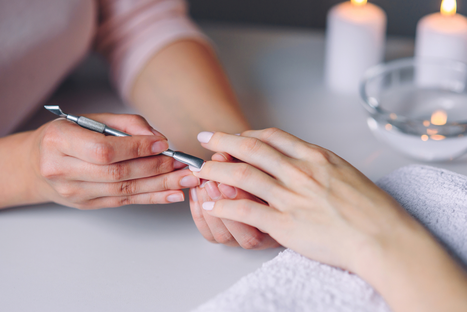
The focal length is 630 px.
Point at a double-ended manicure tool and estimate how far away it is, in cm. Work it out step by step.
Position in the image: (118, 133)
Edge pixels: (44, 106), (202, 164)
Apparent size = √((202 − 44)² + (164 − 106)²) = 168 px
Physical size ≈ 12.0 cm
Distance from the camera = focal length × physical size ÷ apparent size = 630 × 12.0 ÷ 168 = 45.0 cm
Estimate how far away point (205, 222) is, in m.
0.46
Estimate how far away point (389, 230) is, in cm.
39.5
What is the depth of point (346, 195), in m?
0.41
